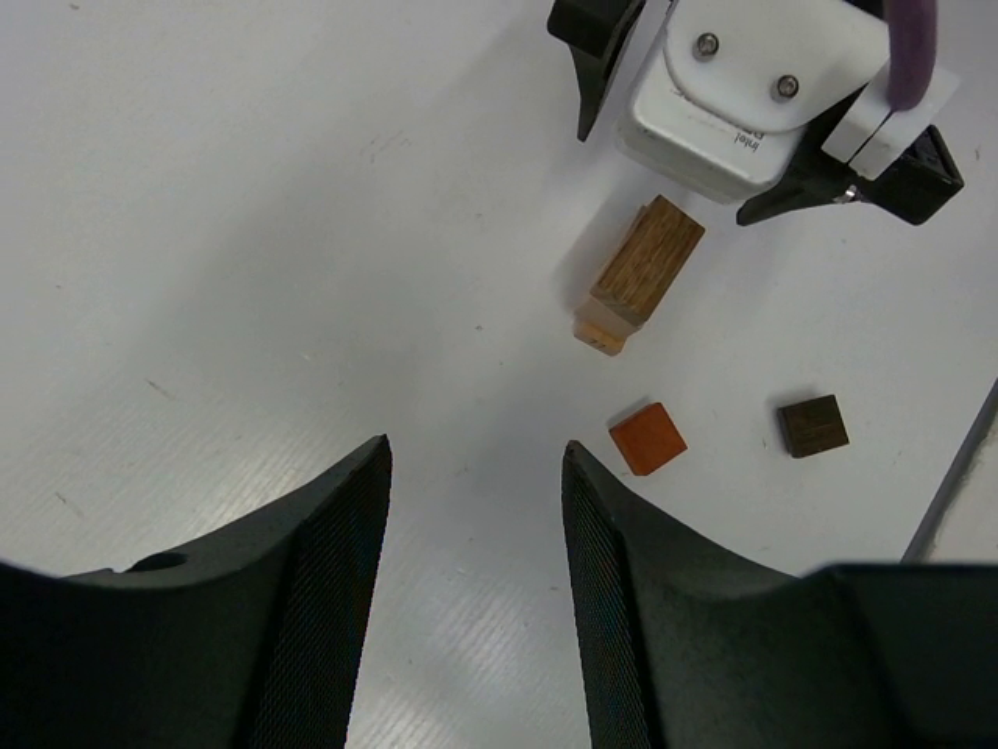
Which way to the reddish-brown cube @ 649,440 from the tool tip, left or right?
Right.
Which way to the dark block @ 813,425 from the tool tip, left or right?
Right.
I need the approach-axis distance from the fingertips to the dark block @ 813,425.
11.8 cm.
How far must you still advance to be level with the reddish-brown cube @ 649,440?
10.1 cm.
